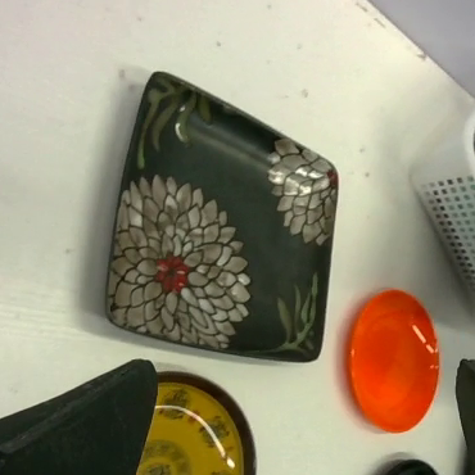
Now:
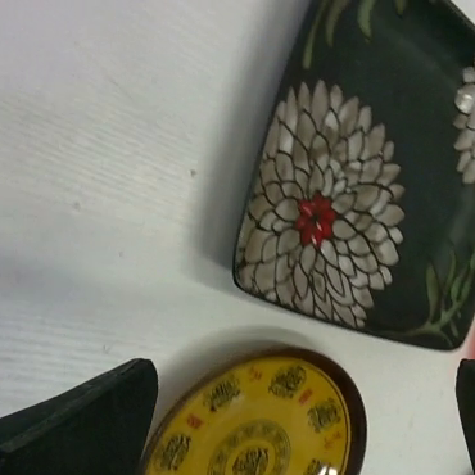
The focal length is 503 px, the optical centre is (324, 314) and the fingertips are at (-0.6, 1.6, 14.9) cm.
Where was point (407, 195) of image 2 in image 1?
[246, 248]
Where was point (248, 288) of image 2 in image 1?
[121, 324]
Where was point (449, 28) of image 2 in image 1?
[248, 129]
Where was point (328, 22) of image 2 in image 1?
[152, 136]
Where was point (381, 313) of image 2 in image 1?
[243, 338]
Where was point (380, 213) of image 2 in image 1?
[226, 264]
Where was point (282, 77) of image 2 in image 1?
[122, 175]
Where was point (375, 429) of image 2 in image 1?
[262, 438]
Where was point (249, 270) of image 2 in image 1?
[121, 311]
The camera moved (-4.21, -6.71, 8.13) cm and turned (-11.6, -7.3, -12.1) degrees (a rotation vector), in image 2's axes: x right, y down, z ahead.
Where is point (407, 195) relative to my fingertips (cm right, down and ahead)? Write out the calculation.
Match in image 1: (246, 248)
Lens distortion: small
With the camera's turn undone = (246, 248) rotated by (11.6, 7.3, 12.1) degrees = (335, 133)
Disparity in x = 335 - 407 = -72 px
Pixels from centre = 335 - 324 = 11 px
Depth = (focal length * move right - pixels from centre * move ahead) / disparity = (503 * (-4.21) - 11 * 8.13) / (-72) = (-2117.63 - 89.43) / (-72) = -2207.06 / (-72) = 30.7 cm
Right of the camera = (x - centre x) * depth / focal length = (407 - 324) * 30.7 / 503 = 5.1 cm
Down from the camera = (y - centre y) * depth / focal length = (195 - 314) * 30.7 / 503 = -7.3 cm
Offset = (right, down, depth) - fingertips = (5.1, -7.3, 30.7) - (-0.6, 1.6, 14.9) = (5.7, -8.9, 15.8) cm
Would the fingertips close on that exact spot? no
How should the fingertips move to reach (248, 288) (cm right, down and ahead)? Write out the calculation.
Match in image 1: (121, 324)
Lens distortion: small
With the camera's turn undone = (121, 324) rotated by (11.6, 7.3, 12.1) degrees = (201, 188)
Disparity in y = 188 - 288 = -100 px
Pixels from centre = 188 - 314 = -126 px
Depth = (focal length * move down - pixels from centre * move ahead) / disparity = (503 * (-6.71) - (-126) * 8.13) / (-100) = (-3375.13 - (-1024.38)) / (-100) = -2350.75 / (-100) = 23.5 cm
Right of the camera = (x - centre x) * depth / focal length = (248 - 324) * 23.5 / 503 = -3.6 cm
Down from the camera = (y - centre y) * depth / focal length = (288 - 314) * 23.5 / 503 = -1.2 cm
Offset = (right, down, depth) - fingertips = (-3.6, -1.2, 23.5) - (-0.6, 1.6, 14.9) = (-3.0, -2.8, 8.6) cm
Would the fingertips close on that exact spot? no
